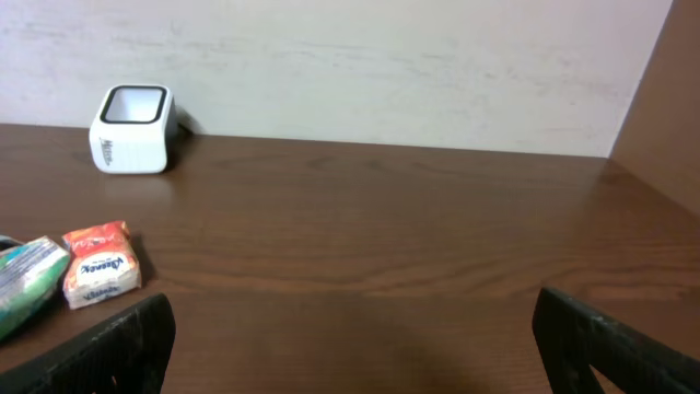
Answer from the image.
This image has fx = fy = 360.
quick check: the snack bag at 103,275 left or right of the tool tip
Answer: Left.
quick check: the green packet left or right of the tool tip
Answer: Left.
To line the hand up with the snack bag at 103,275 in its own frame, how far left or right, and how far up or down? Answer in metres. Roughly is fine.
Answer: Left 0.19 m, down 0.10 m.
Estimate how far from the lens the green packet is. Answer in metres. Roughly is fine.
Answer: 0.26 m.
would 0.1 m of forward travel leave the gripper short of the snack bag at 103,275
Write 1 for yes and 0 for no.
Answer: 1
